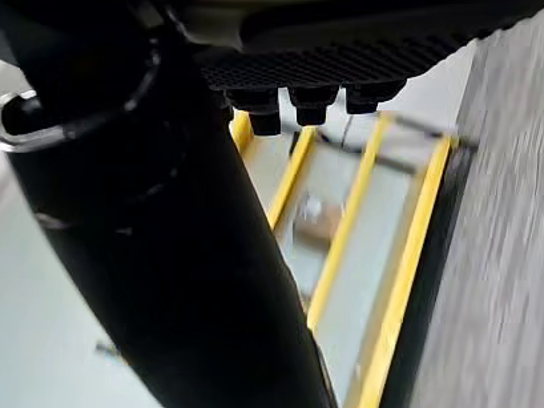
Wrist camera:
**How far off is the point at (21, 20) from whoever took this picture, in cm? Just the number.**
4.9

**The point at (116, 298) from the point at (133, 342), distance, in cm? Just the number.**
1.1

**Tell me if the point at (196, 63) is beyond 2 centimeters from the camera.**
Yes.

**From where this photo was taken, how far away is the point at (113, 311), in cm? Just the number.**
6.8

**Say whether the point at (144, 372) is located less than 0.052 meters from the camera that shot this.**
No.

